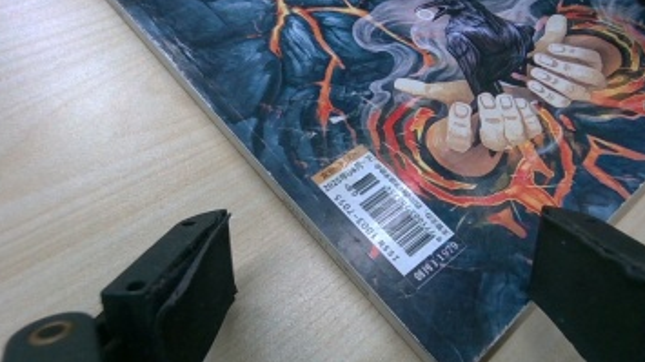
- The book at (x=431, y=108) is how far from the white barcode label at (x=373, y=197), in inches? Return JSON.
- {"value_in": 1.7}
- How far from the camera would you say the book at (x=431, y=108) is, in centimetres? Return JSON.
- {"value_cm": 13.4}
